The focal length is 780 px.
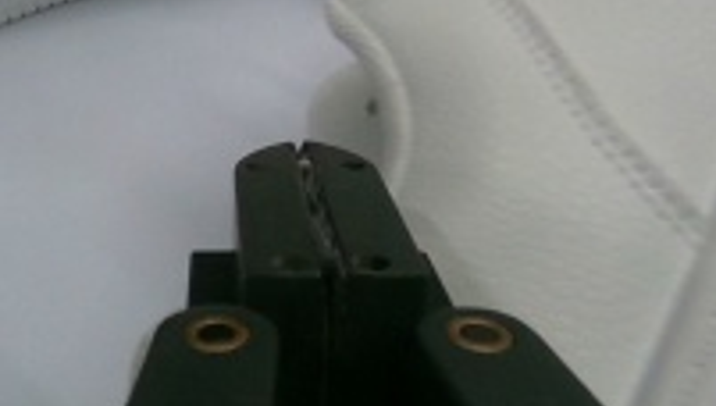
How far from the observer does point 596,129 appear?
0.125 metres

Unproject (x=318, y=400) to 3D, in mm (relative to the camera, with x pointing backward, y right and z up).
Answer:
(-82, -4, -21)

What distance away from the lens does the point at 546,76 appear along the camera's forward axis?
5.13 inches

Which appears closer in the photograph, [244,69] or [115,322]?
[115,322]

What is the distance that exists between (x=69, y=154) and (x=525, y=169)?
0.475 ft

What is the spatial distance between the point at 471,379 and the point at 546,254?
0.113 feet

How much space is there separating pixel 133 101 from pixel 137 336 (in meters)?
0.078

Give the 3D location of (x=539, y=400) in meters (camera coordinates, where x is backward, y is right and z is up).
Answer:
(-0.067, 0.014, -0.016)

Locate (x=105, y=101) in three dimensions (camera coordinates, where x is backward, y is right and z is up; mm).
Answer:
(-228, -78, 31)

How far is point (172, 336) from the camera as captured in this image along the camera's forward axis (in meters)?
0.072

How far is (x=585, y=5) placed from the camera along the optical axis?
13.9cm

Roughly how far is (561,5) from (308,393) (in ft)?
0.289

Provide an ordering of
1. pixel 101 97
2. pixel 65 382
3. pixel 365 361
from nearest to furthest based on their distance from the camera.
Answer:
pixel 365 361
pixel 65 382
pixel 101 97

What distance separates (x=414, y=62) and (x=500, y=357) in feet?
0.229

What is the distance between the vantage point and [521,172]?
116mm

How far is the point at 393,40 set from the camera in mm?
132

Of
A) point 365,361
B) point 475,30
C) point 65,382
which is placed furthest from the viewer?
point 65,382

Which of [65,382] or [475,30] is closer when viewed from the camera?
[475,30]

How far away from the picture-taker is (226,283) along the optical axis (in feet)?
0.301

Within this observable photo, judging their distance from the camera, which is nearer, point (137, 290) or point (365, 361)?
point (365, 361)

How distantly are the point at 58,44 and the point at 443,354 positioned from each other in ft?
0.682

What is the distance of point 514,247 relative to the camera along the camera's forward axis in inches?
3.92

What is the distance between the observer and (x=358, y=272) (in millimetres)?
80
